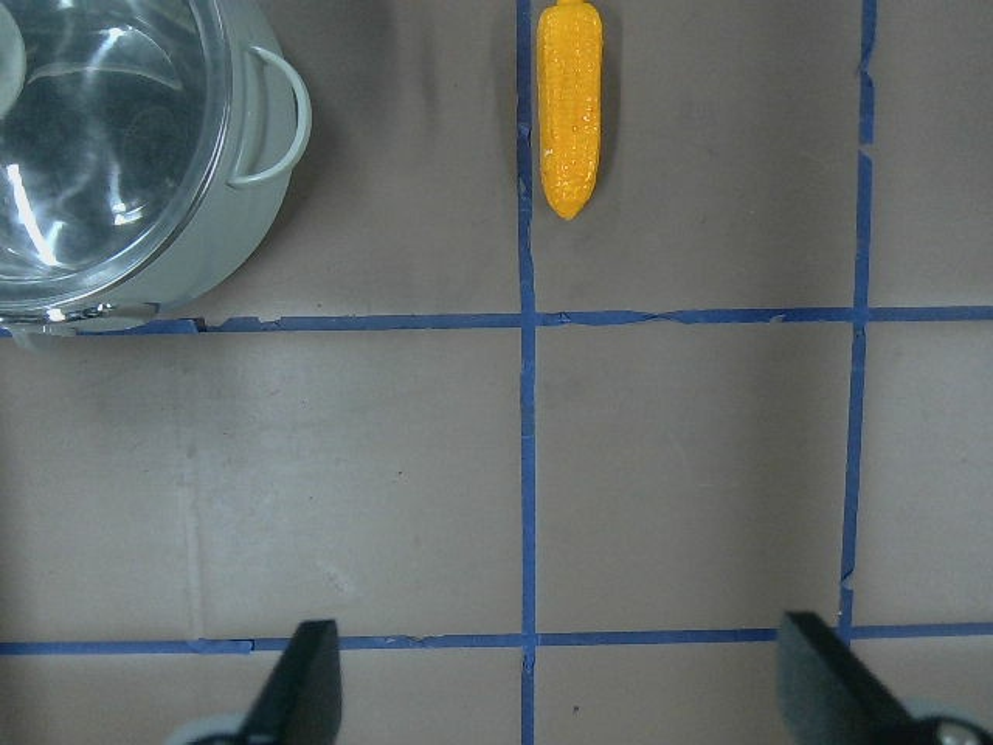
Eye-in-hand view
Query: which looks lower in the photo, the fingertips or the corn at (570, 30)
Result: the fingertips
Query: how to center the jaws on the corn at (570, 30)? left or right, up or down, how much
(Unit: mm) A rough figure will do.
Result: 32mm to the right, then 247mm up
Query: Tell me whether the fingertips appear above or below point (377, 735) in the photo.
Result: above
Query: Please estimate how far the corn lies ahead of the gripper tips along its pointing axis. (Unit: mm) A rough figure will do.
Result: 319mm
